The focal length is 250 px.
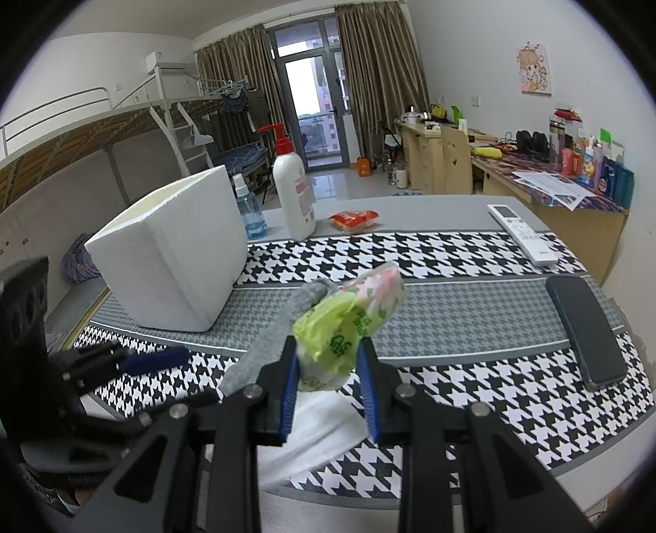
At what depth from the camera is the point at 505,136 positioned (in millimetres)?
1106

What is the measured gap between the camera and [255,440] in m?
0.061

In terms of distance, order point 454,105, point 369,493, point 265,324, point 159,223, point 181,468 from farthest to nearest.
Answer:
1. point 454,105
2. point 265,324
3. point 159,223
4. point 369,493
5. point 181,468

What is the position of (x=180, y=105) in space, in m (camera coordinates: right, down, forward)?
(-1.203, -1.404, 1.405)

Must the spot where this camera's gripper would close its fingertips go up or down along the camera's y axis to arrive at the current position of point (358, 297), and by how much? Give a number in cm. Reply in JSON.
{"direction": "up", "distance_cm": 2.9}

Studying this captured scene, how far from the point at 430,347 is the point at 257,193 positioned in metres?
3.356

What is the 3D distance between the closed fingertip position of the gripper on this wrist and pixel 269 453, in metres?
0.105

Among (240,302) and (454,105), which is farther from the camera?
(454,105)

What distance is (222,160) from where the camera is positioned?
9.469ft

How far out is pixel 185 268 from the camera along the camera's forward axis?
0.228 m

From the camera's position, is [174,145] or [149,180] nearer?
[174,145]

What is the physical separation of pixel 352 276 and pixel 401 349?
118 millimetres

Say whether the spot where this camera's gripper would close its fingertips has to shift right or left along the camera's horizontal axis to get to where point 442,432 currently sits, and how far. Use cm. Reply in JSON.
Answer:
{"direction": "right", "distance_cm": 3.1}

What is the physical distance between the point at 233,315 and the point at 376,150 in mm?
3213

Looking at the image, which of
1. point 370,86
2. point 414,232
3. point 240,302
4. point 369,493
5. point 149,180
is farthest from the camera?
point 370,86

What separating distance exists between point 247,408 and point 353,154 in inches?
148.13

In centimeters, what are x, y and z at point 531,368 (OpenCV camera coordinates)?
(17.6, 7.8, 15.5)

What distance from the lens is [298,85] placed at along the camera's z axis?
279.7 centimetres

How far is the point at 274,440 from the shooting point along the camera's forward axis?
6.2 cm

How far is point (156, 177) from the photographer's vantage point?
7.203ft

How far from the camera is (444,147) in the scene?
1.001 meters

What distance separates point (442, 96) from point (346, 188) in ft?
5.256

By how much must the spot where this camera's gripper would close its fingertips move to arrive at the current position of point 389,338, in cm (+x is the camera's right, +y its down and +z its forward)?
(5.4, 1.7, 9.0)

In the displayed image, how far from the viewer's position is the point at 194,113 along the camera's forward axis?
2.259 metres

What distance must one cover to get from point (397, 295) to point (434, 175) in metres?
1.644

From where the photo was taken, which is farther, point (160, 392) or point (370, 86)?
point (370, 86)

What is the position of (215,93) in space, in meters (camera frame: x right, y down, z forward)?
(-1.192, -1.953, 1.908)
